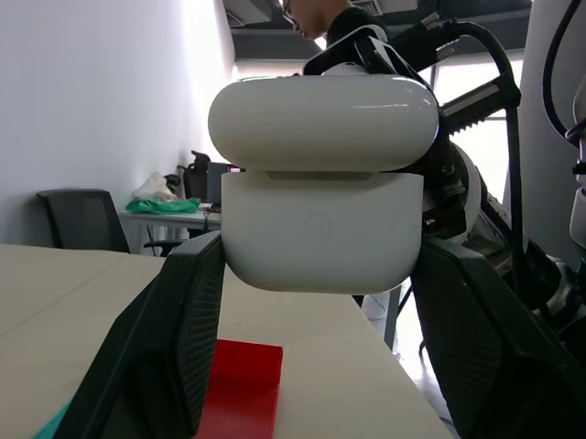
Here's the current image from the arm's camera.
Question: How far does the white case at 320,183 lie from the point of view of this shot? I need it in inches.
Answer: 3.5 inches

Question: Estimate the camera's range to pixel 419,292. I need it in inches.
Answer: 3.6 inches

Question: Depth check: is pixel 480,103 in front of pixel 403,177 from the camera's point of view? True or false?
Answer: False

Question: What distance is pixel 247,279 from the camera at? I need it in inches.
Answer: 3.6 inches

